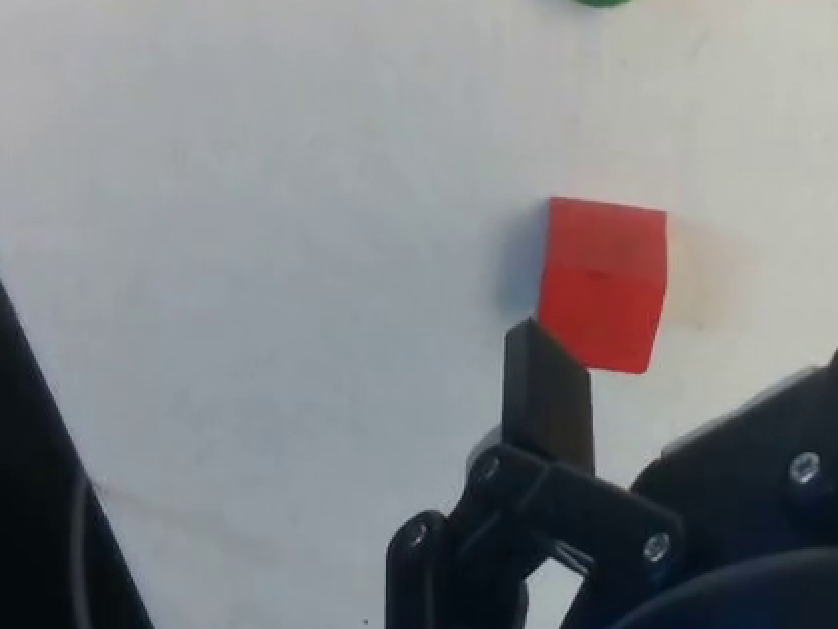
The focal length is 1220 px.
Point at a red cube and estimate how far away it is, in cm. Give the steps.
Position in the image: (605, 250)
Edge pixels: (594, 366), (612, 204)
Size in pixels = sqrt((612 - 594)**2 + (366 - 204)**2) = 163 px
True size ~ 6.8 cm
Depth = focal length * true size / size in pixels = 1220 * 6.8 / 163 = 50.9 cm
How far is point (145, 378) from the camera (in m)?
0.58
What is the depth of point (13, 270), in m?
0.54
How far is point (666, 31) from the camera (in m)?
0.46
